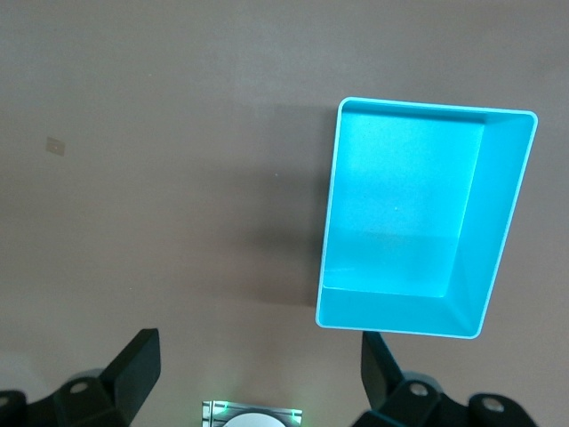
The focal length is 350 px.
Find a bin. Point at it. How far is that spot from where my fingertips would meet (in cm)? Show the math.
Where the fingertips would meet: at (264, 340), depth ≈ 16.4 cm
Bin: at (499, 221), depth ≈ 46.0 cm
Ahead = object depth - fingertip depth = 46.0 - 16.4 = 29.6 cm
Right of the fingertips ≈ 29.8 cm
Down from the fingertips ≈ -5.0 cm
Straight-line distance = √(ahead² + right² + down²) = √(29.6² + 29.8² + (-5.0)²) = 42.3 cm
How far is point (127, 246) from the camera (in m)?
0.59
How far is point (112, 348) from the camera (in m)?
0.65
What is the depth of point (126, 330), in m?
0.64
